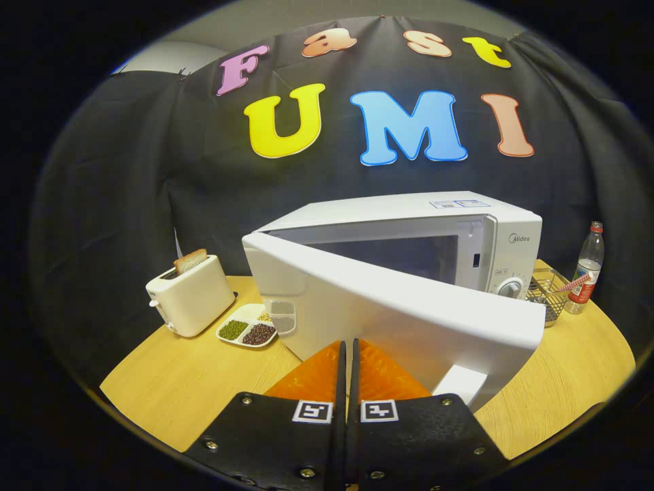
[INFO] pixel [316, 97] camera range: 0.590 m
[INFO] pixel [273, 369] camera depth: 0.321 m
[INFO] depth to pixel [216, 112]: 0.664 m
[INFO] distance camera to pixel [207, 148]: 0.708 m
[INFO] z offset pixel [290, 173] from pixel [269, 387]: 0.415 m
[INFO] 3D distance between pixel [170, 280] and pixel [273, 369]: 0.313 m
